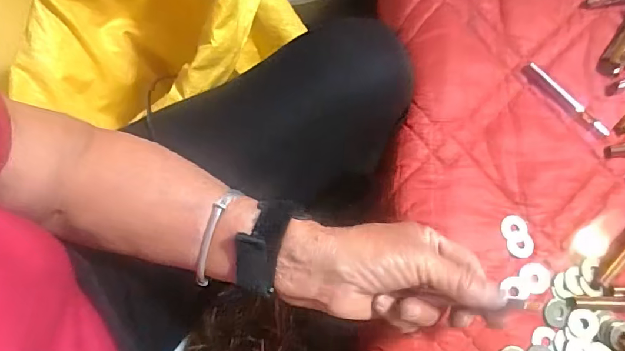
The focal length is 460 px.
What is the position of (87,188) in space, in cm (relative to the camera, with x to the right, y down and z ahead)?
(-14.5, 0.9, 30.2)

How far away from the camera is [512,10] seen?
0.412 metres

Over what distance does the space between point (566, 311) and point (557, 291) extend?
0.016 m

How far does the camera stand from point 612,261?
14.12 inches

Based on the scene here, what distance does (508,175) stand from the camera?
1.243ft

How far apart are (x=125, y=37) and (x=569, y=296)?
58.9 cm

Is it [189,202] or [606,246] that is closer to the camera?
[189,202]

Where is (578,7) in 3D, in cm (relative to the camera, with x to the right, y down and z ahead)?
(24.6, -15.4, 42.1)

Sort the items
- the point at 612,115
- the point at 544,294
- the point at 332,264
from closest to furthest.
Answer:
1. the point at 332,264
2. the point at 544,294
3. the point at 612,115

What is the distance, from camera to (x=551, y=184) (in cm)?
37.6

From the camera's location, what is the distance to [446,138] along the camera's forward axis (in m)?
0.385

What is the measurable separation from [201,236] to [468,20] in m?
0.294

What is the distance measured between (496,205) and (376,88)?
0.451 feet

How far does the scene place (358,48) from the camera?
362 millimetres

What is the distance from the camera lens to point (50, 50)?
55.8 cm

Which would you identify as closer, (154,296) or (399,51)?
(399,51)

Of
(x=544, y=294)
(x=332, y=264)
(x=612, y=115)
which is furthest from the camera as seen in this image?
(x=612, y=115)

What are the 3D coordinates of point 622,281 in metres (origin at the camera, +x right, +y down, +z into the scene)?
(0.247, 0.085, 0.356)

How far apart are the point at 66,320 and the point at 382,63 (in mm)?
288

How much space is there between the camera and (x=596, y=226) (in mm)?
372

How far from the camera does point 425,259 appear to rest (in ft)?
0.936

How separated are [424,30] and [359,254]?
21.9 centimetres

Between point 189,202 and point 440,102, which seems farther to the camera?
point 440,102
